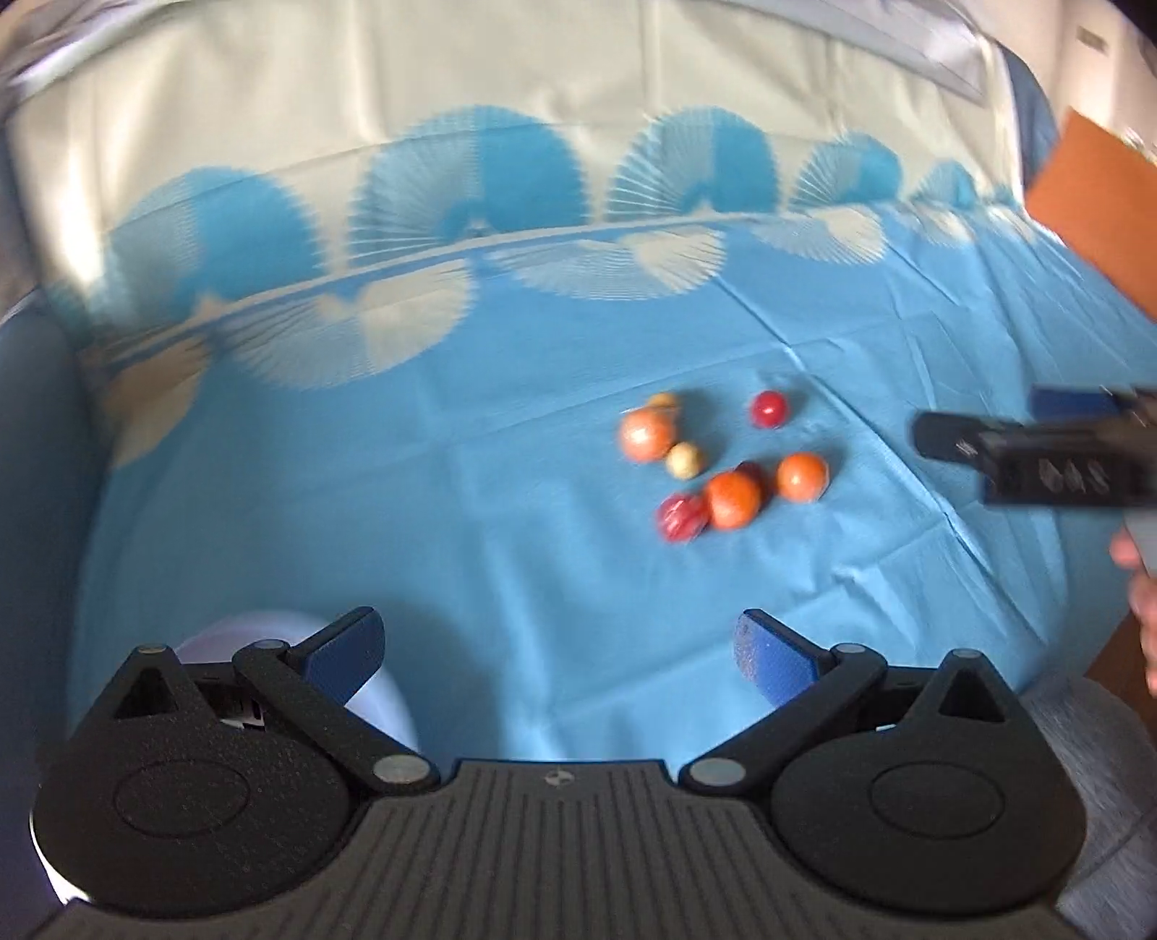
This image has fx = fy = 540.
Query: The red fruit @ column 680, row 517 width? In inches, please. Leave out the unit.
Result: 1.3
